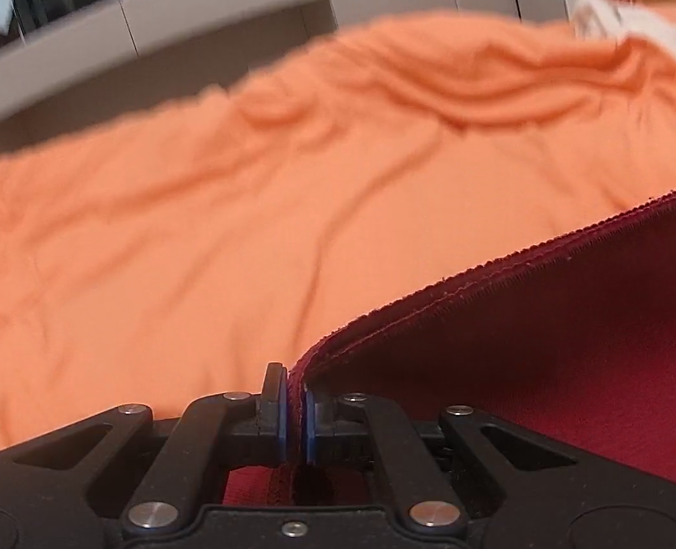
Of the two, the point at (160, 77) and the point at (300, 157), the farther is the point at (160, 77).
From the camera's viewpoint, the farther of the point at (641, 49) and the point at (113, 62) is the point at (113, 62).
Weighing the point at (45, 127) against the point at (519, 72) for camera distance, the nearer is the point at (519, 72).
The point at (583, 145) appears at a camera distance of 19.2 inches.
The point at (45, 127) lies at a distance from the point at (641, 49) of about 71.5 inches.
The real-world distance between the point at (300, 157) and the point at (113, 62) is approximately 44.0 inches.
